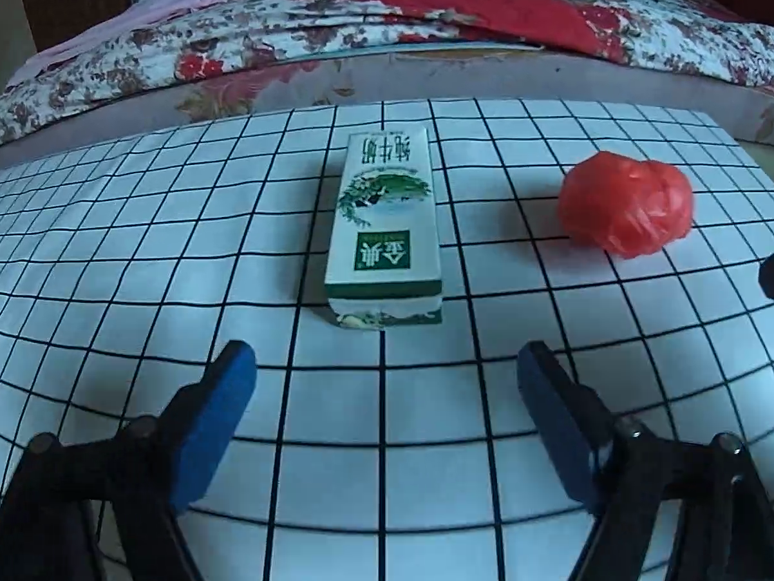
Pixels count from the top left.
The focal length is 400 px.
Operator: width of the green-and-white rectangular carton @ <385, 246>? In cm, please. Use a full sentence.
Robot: Side to side, the width of the green-and-white rectangular carton @ <385, 246> is about 5.0 cm.
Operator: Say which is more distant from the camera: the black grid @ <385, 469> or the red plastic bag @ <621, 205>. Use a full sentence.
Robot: Of the black grid @ <385, 469> and the red plastic bag @ <621, 205>, the more distant from the viewpoint is the red plastic bag.
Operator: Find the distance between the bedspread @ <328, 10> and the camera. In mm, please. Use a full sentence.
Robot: The range from the camera to the bedspread @ <328, 10> is 380 mm.
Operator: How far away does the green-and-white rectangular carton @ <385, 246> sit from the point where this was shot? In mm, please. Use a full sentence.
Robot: The z-distance from the camera to the green-and-white rectangular carton @ <385, 246> is 182 mm.
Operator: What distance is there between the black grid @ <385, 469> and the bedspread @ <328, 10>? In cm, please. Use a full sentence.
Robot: The Euclidean distance from the black grid @ <385, 469> to the bedspread @ <328, 10> measures 42.7 cm.
